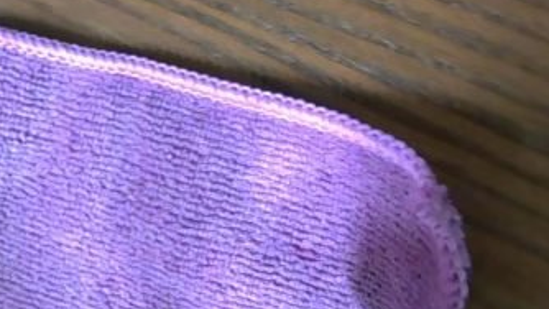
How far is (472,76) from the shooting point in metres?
0.116

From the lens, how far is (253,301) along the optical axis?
0.125 m

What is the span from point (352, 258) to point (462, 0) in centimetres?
6.2

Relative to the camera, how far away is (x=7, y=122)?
0.142 meters

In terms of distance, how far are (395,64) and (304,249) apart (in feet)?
0.153

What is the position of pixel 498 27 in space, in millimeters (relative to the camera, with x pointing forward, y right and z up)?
(115, 49, 28)

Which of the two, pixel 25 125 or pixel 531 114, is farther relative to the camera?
pixel 25 125

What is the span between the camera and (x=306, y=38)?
12.5 cm

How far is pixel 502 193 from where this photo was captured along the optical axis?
11.4cm

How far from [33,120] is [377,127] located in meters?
0.088

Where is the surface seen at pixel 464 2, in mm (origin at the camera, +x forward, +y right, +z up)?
(116, 42, 33)

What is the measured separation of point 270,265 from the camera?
124 millimetres

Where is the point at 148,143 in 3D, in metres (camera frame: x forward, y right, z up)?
(0.133, -0.031, 0.003)

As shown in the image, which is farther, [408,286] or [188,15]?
[188,15]

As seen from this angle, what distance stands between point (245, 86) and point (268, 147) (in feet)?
0.050

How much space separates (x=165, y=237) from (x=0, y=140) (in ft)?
0.173

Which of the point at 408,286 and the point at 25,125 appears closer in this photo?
the point at 408,286

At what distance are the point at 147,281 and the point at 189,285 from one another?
11mm

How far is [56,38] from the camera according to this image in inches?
5.58

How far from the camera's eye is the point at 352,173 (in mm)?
118

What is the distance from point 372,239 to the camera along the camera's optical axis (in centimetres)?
11.6
